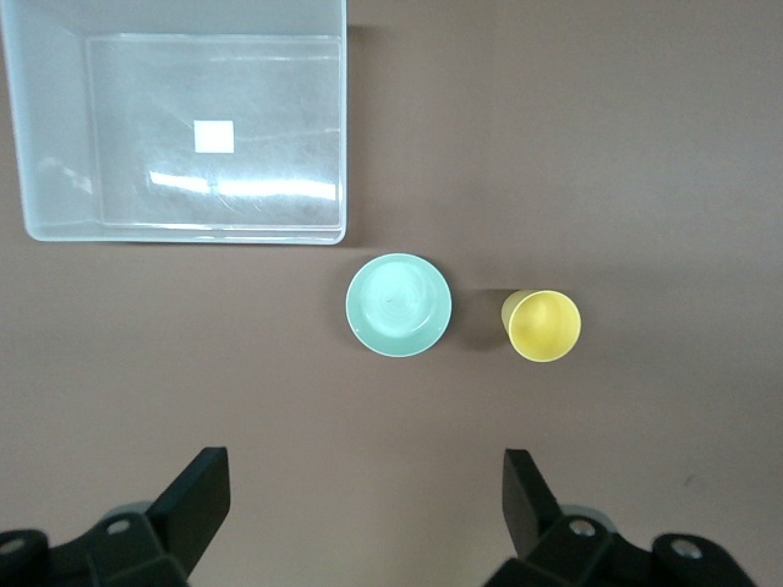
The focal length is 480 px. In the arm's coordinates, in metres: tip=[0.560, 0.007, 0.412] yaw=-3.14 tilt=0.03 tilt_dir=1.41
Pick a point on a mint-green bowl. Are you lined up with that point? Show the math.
Mint-green bowl: at (398, 300)
Where the gripper would land: (389, 307)
Error right in the image: about 0.012 m
Error up in the image: about 0.009 m
Image right, in the arm's axes = (cos(yaw), sin(yaw)) = (cos(-3.14), sin(-3.14)) = (-1.000, -0.002)
Image up, in the arm's axes = (-sin(yaw), cos(yaw)) = (0.002, -1.000)
Move = error right * image right + error up * image up = 0.012 * (-1.000, -0.002) + 0.009 * (0.002, -1.000) = (-0.012, -0.009) m
Target = tip + move = (0.560, 0.007) + (-0.012, -0.009) = (0.548, -0.002) m
Distance to move = sqrt((-0.012)^2 + (-0.009)^2) = 0.015 m
Lined up (within 0.02 m)? 0.015 < 0.02, so yes
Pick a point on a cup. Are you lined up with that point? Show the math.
Cup: at (542, 321)
Where the gripper would land: (389, 307)
Error right in the image: about 0.184 m
Error up in the image: about -0.017 m
Image right, in the arm's axes = (cos(yaw), sin(yaw)) = (cos(-3.14), sin(-3.14)) = (-1.000, -0.002)
Image up, in the arm's axes = (-sin(yaw), cos(yaw)) = (0.002, -1.000)
Move = error right * image right + error up * image up = 0.184 * (-1.000, -0.002) + (-0.017) * (0.002, -1.000) = (-0.184, 0.017) m
Target = tip + move = (0.560, 0.007) + (-0.184, 0.017) = (0.376, 0.024) m
Distance to move = sqrt((-0.184)^2 + 0.017^2) = 0.185 m
Lined up (within 0.02 m)? 0.185 >= 0.02, so no
